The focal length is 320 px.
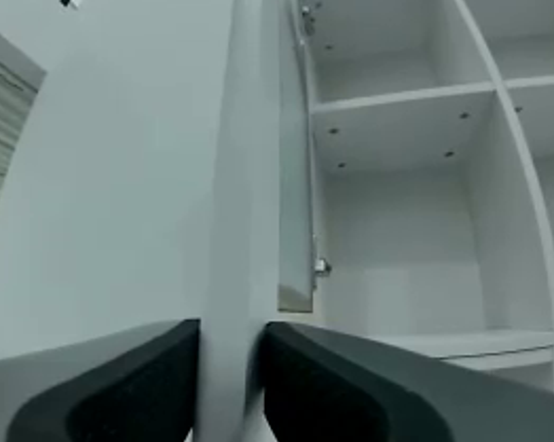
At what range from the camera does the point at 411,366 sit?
2.83 inches

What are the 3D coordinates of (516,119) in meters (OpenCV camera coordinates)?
(0.316, -0.121, 0.355)

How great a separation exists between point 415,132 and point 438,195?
0.161 metres

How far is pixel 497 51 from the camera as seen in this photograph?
621 millimetres

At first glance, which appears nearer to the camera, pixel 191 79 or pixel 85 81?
pixel 191 79

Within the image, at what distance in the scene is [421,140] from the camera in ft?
1.665

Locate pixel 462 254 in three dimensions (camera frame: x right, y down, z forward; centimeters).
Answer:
(33.2, 6.7, 54.5)

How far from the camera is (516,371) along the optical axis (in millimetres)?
373

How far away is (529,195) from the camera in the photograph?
0.334 m

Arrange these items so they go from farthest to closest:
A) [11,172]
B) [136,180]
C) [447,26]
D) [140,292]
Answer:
[11,172]
[136,180]
[140,292]
[447,26]

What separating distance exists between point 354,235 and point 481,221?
22.8 centimetres

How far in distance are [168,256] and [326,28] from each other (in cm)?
64.0

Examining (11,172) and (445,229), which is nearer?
(445,229)

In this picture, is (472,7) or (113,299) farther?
(113,299)

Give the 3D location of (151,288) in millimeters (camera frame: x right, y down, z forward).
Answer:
(-290, 164, 713)

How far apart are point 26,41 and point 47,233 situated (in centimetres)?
107.8

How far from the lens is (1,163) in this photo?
261.4 centimetres

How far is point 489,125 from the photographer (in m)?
0.421

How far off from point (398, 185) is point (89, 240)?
805mm

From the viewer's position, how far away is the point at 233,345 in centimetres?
9.8

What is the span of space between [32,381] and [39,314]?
1028 millimetres

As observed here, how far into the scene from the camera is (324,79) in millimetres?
729

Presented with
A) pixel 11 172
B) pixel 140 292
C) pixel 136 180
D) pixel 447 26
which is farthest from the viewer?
pixel 11 172
